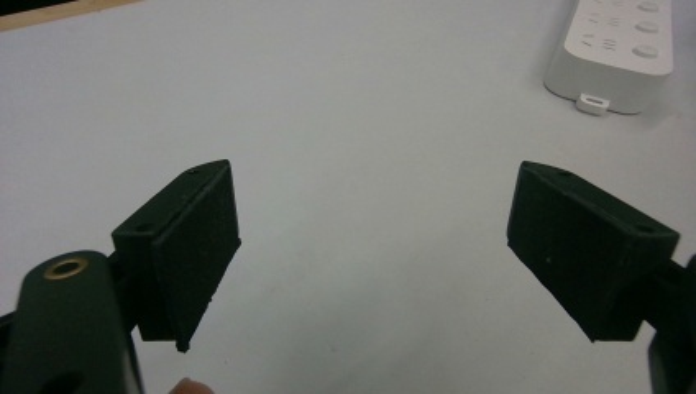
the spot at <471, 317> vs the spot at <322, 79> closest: spot at <471, 317>
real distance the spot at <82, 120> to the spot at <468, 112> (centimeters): 27.1
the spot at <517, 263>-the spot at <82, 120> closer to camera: spot at <517, 263>
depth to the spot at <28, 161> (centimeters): 22.0
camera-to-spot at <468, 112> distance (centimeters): 25.3
